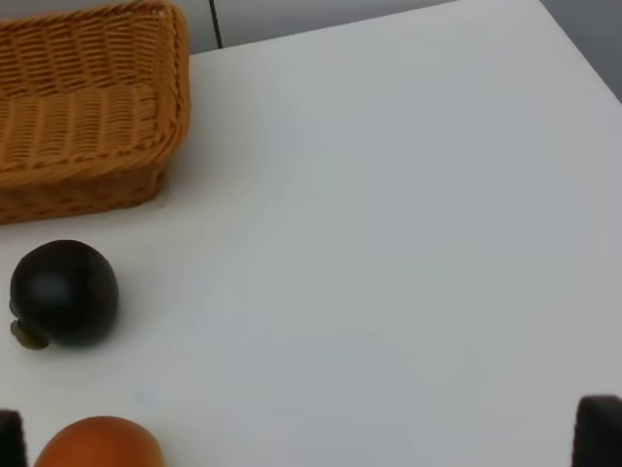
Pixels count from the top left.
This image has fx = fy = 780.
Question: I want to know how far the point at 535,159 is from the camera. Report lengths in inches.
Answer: ~21.0 in

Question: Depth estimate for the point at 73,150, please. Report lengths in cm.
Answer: ~57.5 cm

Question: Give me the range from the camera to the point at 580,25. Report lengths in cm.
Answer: ~70.5 cm

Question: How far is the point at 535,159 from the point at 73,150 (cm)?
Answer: ~32.6 cm

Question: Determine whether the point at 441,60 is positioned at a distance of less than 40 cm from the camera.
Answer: no

